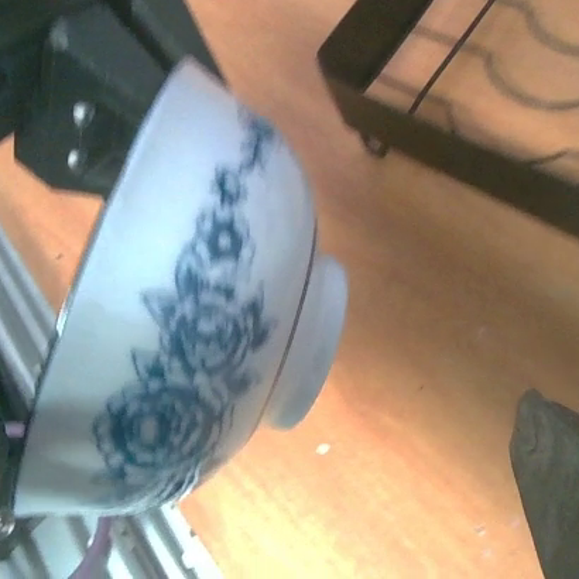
Q: I'm trying to figure out the layout here. Is the dish rack located at (528, 57) on the left or the right of the blue-and-white patterned bowl located at (198, 331) in the photo?
(1) left
(2) right
A: (2) right
Q: The dish rack located at (528, 57) is the goal; which way does the blue-and-white patterned bowl located at (198, 331) move relative to the camera: farther or closer?
(1) farther
(2) closer
A: (1) farther
Q: Image-space vertical direction of the dish rack located at (528, 57) relative to the blue-and-white patterned bowl located at (198, 331): up or down?
(1) down
(2) up
A: (2) up
